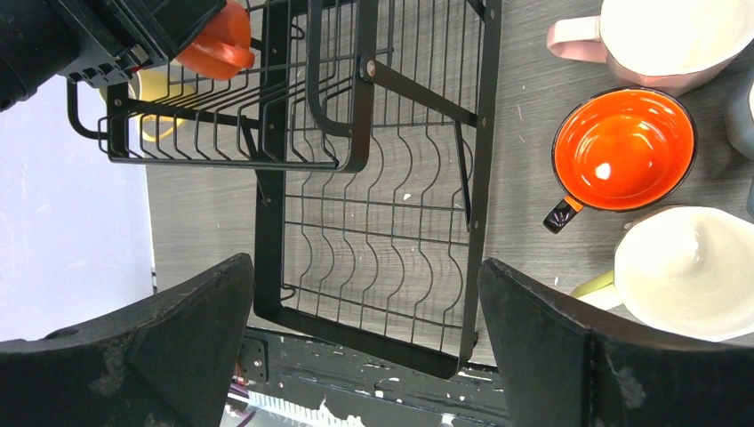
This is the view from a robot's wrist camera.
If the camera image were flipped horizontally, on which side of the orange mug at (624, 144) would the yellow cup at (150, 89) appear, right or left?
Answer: right
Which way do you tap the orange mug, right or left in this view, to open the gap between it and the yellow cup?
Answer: right
